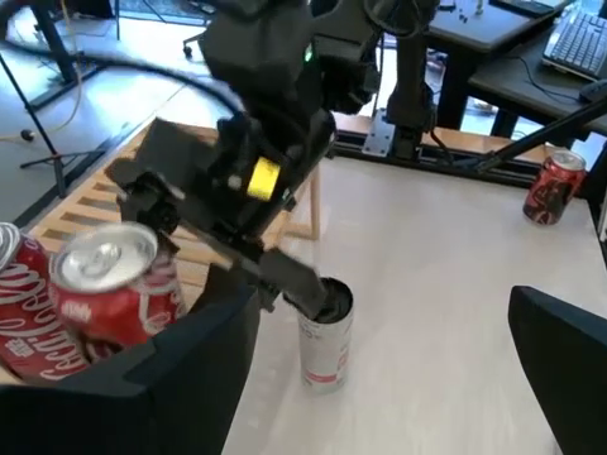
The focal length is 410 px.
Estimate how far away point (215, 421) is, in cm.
8.1
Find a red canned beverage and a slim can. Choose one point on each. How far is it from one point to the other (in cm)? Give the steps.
Red canned beverage: at (113, 271), depth ≈ 23.0 cm
Slim can: at (326, 330), depth ≈ 39.0 cm
Gap across the image ≈ 13.5 cm
Depth gap = 39.0 - 23.0 = 16.0 cm
Total distance = √(gap across the image² + depth gap²) = √(13.5² + 16.0²) = 20.9 cm
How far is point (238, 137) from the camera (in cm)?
24.3
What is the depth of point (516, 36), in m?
1.017
